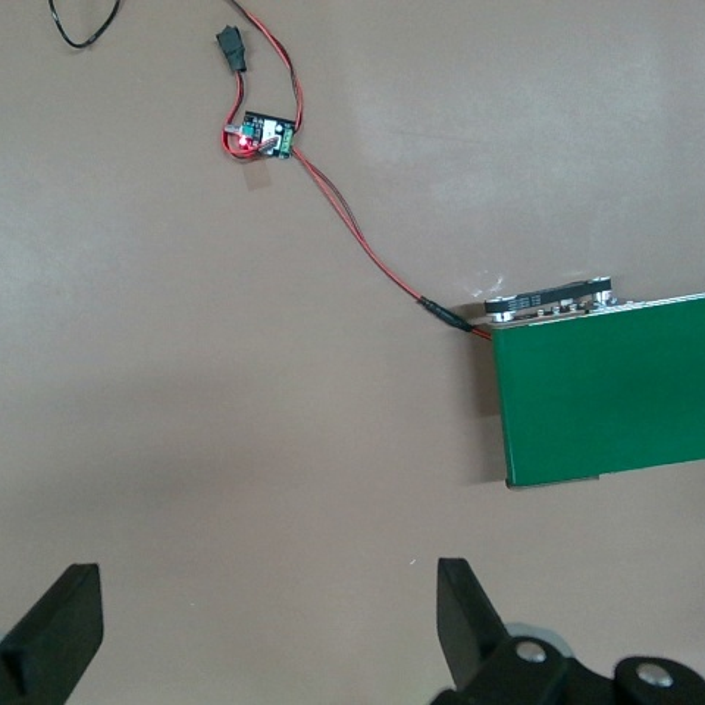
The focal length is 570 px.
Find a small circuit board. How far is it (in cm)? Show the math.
Location: (260, 128)
Edge pixels: (241, 130), (291, 140)
Size in pixels = √((291 - 241)² + (140 - 130)²) = 51 px
Real size ≈ 4.8 cm
Depth = focal length × real size / size in pixels = 570 × 4.8 / 51 = 53.6 cm
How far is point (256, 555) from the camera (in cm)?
62.1
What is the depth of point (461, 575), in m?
0.14
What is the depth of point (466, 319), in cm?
56.7
